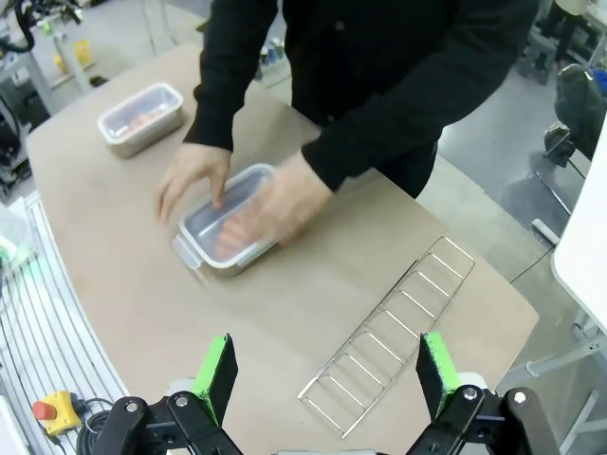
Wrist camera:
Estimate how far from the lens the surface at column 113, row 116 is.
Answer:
The surface at column 113, row 116 has a depth from the camera of 67.8 centimeters.
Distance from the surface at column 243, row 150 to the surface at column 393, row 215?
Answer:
The Euclidean distance from the surface at column 393, row 215 to the surface at column 243, row 150 measures 32.8 centimeters.
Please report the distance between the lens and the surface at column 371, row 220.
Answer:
The surface at column 371, row 220 sits 60.2 centimeters from the camera.
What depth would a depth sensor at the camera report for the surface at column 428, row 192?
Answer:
The surface at column 428, row 192 sits 178.3 centimeters from the camera.
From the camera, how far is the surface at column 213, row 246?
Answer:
The surface at column 213, row 246 is at a depth of 55.3 centimeters.
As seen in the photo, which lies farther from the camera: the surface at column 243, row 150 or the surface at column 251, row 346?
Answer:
Of the surface at column 243, row 150 and the surface at column 251, row 346, the one sitting further away is the surface at column 243, row 150.
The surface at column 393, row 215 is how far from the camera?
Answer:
The surface at column 393, row 215 appears at a camera distance of 60.8 centimeters.
